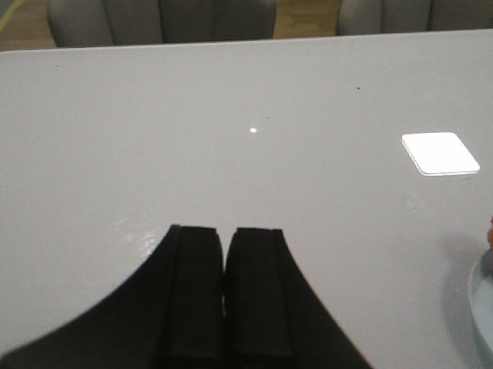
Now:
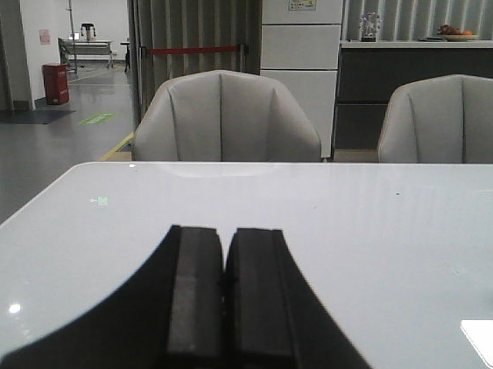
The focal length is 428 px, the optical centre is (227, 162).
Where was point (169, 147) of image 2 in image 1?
[95, 15]
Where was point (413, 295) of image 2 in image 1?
[370, 245]
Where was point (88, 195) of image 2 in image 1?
[1, 114]
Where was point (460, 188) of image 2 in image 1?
[425, 71]
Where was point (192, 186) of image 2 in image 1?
[127, 90]
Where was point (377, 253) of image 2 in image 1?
[335, 184]
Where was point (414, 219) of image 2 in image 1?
[375, 126]
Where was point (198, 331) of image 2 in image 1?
on the gripper
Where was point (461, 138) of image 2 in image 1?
out of view
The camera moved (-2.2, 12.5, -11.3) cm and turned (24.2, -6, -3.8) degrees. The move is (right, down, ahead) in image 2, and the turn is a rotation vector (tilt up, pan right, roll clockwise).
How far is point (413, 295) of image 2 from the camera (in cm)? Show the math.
In image 1: (370, 245)
Lens distortion: small
Without the rotation = (370, 245) rotated by (-24.2, 6, 3.8) degrees = (445, 489)
Disparity in y = 489 - 295 = 194 px
Pixels from centre = 489 - 162 = 327 px
Depth = (focal length * move down - pixels from centre * move ahead) / disparity = (428 * 12.5 - 327 * (-11.3)) / 194 = (5350 - (-3695.1)) / 194 = 9045.1 / 194 = 46.6 cm
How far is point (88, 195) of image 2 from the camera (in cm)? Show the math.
In image 1: (1, 114)
Lens distortion: small
Without the rotation = (1, 114) rotated by (-24.2, 6, 3.8) degrees = (47, 284)
Disparity in y = 284 - 195 = 89 px
Pixels from centre = 284 - 162 = 122 px
Depth = (focal length * move down - pixels from centre * move ahead) / disparity = (428 * 12.5 - 122 * (-11.3)) / 89 = (5350 - (-1378.6)) / 89 = 6728.6 / 89 = 75.6 cm
